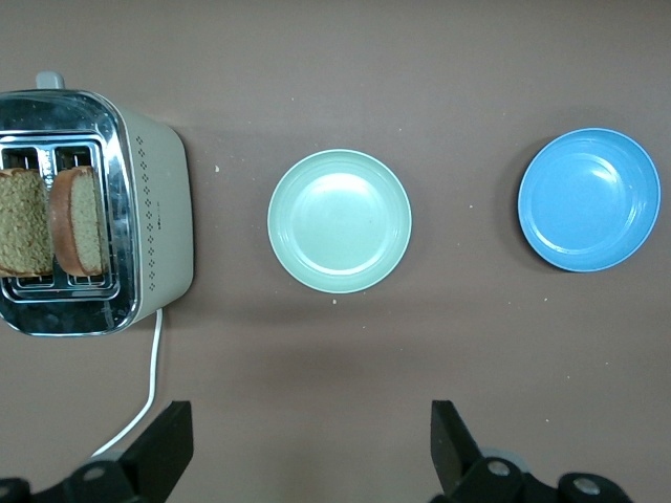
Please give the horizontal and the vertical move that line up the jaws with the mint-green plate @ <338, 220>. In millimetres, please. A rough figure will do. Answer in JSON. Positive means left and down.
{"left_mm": -8, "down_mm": -76}
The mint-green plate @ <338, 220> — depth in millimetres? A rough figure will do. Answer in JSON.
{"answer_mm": 577}
